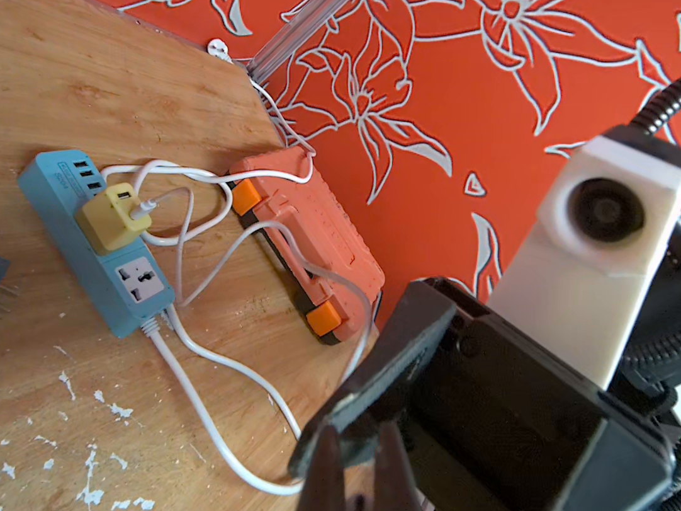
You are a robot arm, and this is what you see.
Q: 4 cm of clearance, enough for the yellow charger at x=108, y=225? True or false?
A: false
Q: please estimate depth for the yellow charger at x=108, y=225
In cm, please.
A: 33.9 cm
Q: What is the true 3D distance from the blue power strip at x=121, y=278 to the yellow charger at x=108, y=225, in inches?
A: 1.9 in
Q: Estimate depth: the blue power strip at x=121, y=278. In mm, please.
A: 360 mm
